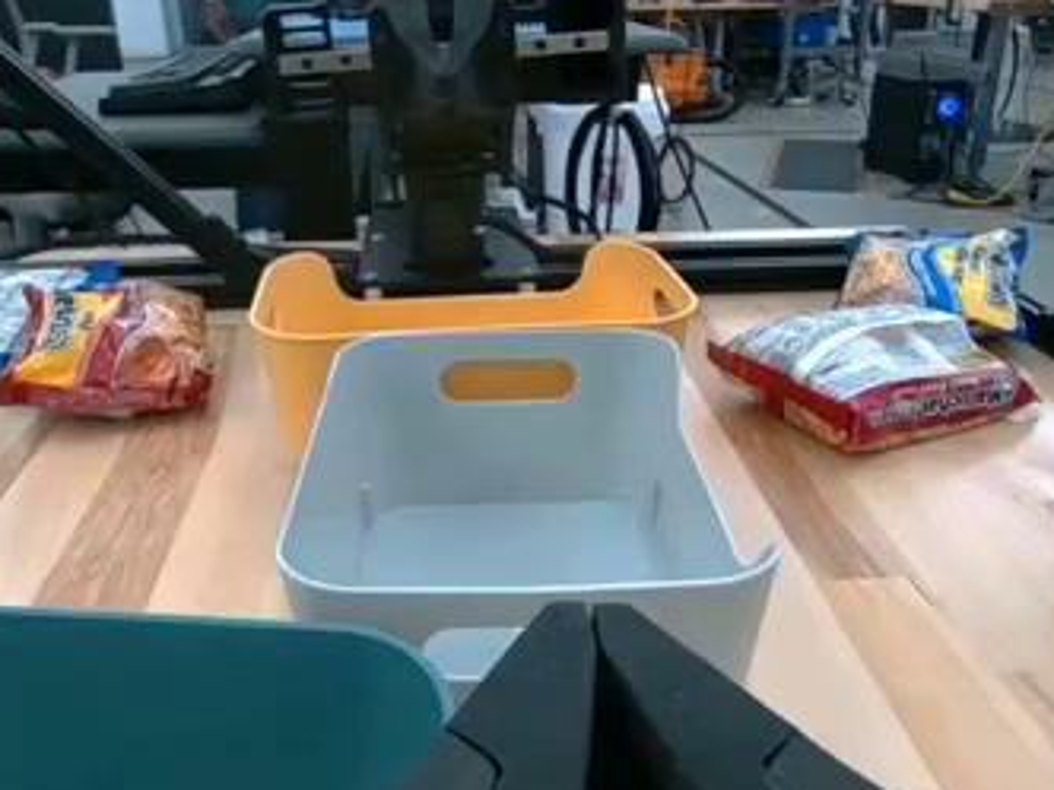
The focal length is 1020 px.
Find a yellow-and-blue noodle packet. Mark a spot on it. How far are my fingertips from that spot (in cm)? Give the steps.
Where the fingertips would meet: at (584, 647), depth: about 10.9 cm
Yellow-and-blue noodle packet: at (957, 274), depth: about 67.0 cm
Forward = object depth - fingertip depth = 67.0 - 10.9 = 56.1 cm
Right of the fingertips: about 30.0 cm
Down from the fingertips: about -15.0 cm
Straight-line distance = sqrt(forward^2 + right^2 + down^2) = sqrt(56.1^2 + 30.0^2 + (-15.0)^2) = 65.4 cm
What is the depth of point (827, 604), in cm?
40.1
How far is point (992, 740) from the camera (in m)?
0.33
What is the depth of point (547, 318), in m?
0.60
